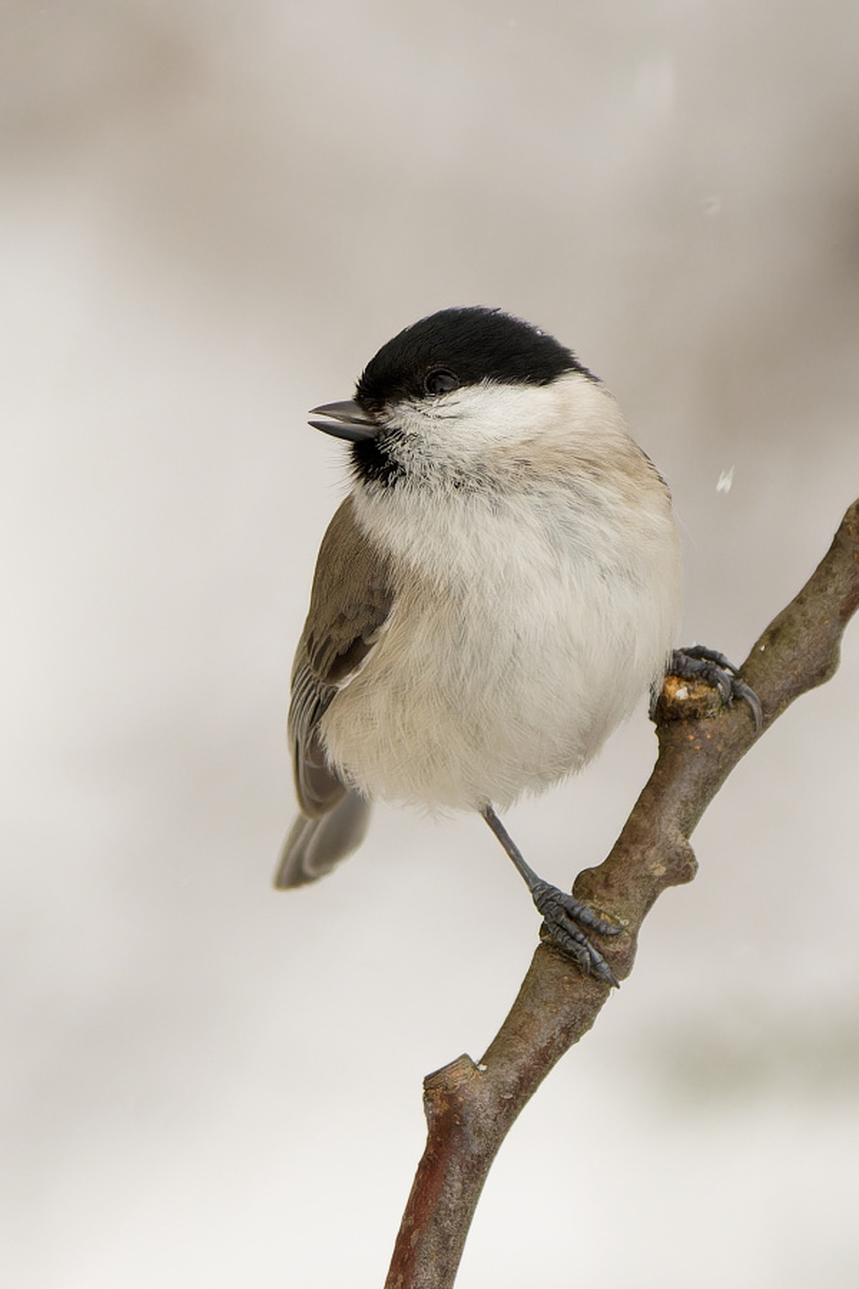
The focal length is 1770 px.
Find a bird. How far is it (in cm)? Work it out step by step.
Location: (481, 593)
Endpoints: (447, 811), (516, 318)
Span in pixels = √((516 − 447)² + (811 − 318)²) = 498 px
True span ≈ 6.5 cm
Depth = focal length × true span ÷ span in pixels = 1770 × 6.5 ÷ 498 = 23.1 cm
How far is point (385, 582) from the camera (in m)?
0.237
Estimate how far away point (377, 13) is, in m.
0.312
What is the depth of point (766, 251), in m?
0.315
